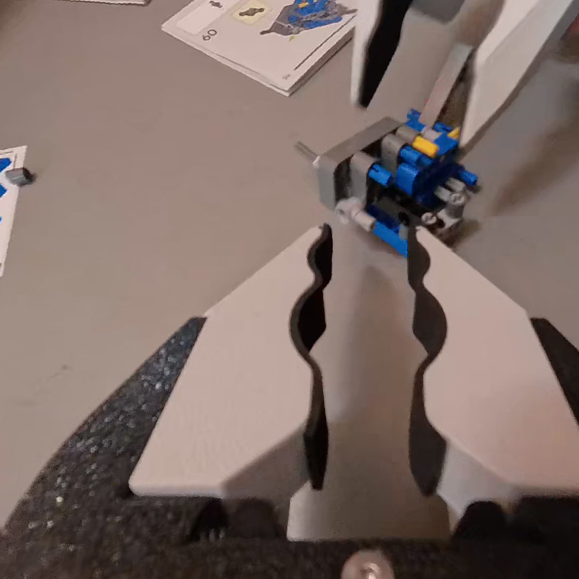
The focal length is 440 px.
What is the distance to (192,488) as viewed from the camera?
0.223 feet

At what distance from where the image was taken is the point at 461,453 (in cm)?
6.4

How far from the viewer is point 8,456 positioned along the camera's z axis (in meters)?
0.19

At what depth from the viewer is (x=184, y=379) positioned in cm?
8.6

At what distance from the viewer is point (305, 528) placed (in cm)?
14.7

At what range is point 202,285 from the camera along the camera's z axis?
197 millimetres

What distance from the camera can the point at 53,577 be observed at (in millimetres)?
61

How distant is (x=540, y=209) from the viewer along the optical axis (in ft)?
0.56

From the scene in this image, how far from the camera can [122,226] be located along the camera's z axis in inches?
8.71
